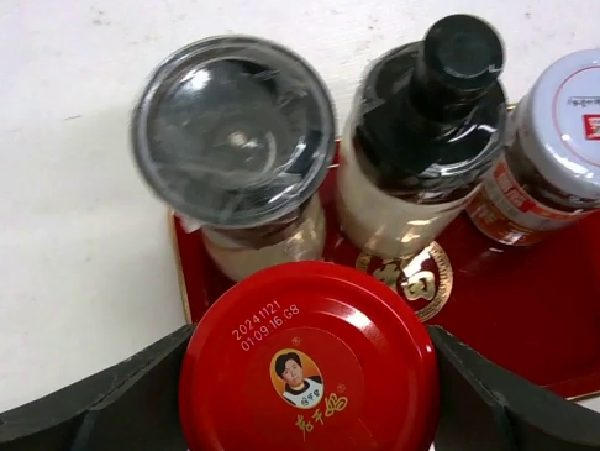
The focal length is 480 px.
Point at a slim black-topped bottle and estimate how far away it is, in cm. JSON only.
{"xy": [427, 122], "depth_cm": 16.3}
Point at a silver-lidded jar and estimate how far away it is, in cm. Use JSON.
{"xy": [232, 129], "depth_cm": 14.5}
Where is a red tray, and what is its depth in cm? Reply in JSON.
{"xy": [551, 310], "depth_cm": 27.6}
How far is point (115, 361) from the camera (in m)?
0.26
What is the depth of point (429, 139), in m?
0.17
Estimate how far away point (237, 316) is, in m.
0.12
